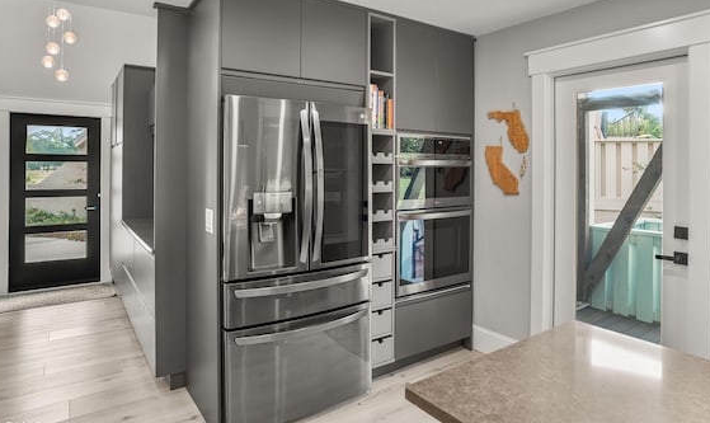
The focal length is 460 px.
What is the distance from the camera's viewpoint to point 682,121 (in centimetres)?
245

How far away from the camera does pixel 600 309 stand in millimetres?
2936

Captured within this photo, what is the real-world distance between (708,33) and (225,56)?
8.00 ft

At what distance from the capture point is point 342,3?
275 cm

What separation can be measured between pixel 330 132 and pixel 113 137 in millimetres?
3395

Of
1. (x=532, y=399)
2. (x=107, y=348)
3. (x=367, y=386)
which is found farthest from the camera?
(x=107, y=348)

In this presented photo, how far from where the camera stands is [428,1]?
2.80 metres

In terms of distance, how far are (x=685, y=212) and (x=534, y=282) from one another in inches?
39.7

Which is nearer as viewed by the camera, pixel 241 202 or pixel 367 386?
pixel 241 202

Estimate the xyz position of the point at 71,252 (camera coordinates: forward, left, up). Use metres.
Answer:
(5.44, 3.35, -0.48)

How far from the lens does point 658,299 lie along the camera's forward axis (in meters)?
2.62

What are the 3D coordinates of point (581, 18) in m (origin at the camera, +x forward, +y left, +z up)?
(2.85, -1.42, 1.21)

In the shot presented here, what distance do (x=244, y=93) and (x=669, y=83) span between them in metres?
2.32

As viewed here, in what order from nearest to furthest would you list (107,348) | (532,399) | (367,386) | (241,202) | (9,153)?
(532,399) < (241,202) < (367,386) < (107,348) < (9,153)

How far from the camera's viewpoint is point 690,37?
2.34 m

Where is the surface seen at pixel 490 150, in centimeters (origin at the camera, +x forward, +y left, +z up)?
(341, -102, 46)

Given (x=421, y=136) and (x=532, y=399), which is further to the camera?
(x=421, y=136)

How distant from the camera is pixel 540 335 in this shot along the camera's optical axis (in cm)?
151

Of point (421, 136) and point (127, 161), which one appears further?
point (127, 161)

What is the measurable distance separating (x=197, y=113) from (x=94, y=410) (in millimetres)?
1837

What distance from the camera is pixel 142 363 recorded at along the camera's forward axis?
11.0 feet

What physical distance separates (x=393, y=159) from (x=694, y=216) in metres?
1.70

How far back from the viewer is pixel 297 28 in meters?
2.56
